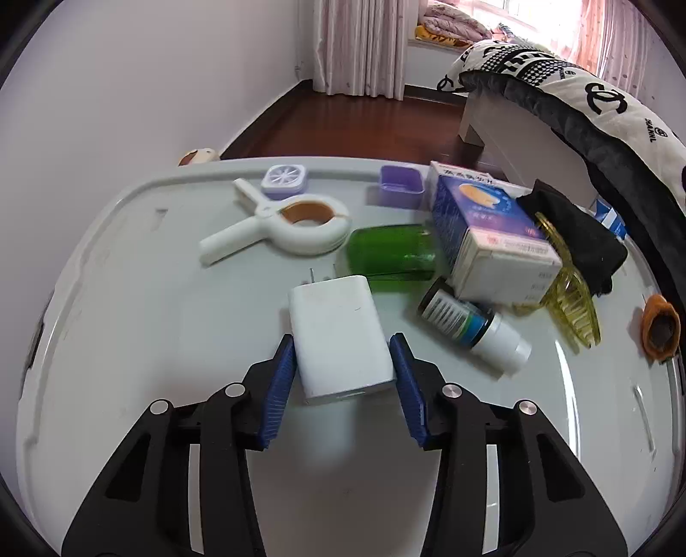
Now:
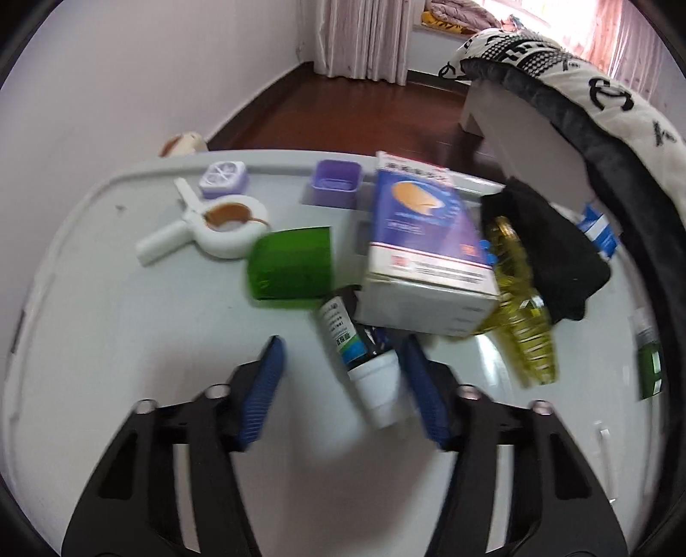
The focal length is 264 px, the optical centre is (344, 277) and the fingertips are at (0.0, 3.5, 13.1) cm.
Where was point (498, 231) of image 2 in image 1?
[539, 223]
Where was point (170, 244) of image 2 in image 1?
[241, 241]
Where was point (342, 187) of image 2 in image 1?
[407, 190]
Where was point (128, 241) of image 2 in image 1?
[180, 242]
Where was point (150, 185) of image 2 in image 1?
[194, 188]
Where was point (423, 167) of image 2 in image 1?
[471, 172]
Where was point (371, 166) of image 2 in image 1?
[425, 173]
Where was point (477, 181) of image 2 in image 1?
[508, 184]
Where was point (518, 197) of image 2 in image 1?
[549, 195]
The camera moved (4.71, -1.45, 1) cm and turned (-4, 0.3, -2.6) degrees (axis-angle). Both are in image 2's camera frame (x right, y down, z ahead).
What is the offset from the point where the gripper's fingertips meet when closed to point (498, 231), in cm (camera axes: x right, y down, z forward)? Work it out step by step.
Match in image 1: (539, 223)
Lens distortion: too large to triangulate
Depth by eye ≈ 13.9 cm
Right of the camera ≈ 9.3 cm
Down from the camera ≈ -2.8 cm
Offset = (right, down, depth) - fingertips = (9.3, -2.8, 13.9) - (0.0, 3.5, 13.1) = (9.3, -6.3, 0.8) cm
Between the fingers? no
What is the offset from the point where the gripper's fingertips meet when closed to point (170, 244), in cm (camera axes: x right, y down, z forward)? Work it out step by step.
Match in image 1: (241, 241)
Lens distortion: too large to triangulate
Depth by eye ≈ 13.9 cm
Right of the camera ≈ -11.0 cm
Down from the camera ≈ -2.1 cm
Offset = (right, down, depth) - fingertips = (-11.0, -2.1, 13.9) - (0.0, 3.5, 13.1) = (-11.0, -5.6, 0.8) cm
Between the fingers? no
